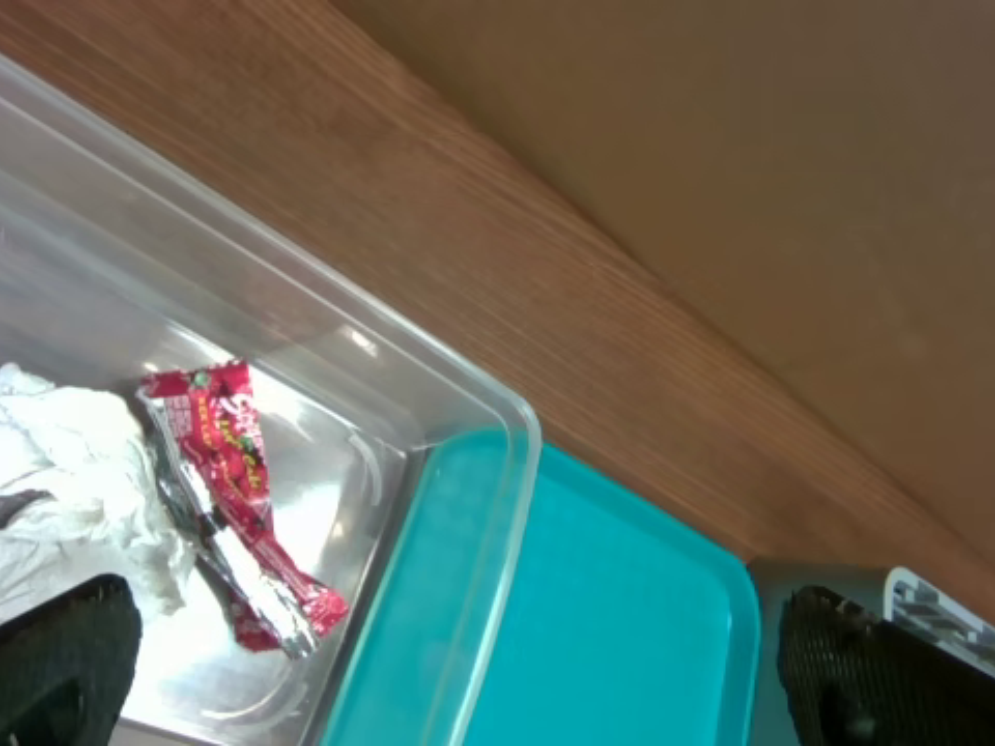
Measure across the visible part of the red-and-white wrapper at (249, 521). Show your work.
Actual size ~ 13.3 cm
Opposite edges: (186, 371), (305, 654)
Size in pixels = sqrt((305 - 186)**2 + (654 - 371)**2) = 307 px
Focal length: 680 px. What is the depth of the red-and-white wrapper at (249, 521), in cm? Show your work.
Distance from the camera = focal length * actual size / size in pixels = 680 * 13.3 / 307 = 29.5 cm
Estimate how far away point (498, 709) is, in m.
0.373
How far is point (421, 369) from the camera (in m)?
0.294
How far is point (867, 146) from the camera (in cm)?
37.7
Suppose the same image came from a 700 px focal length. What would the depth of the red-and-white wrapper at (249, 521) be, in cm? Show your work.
Distance from the camera = focal length * actual size / size in pixels = 700 * 13.3 / 307 = 30.3 cm
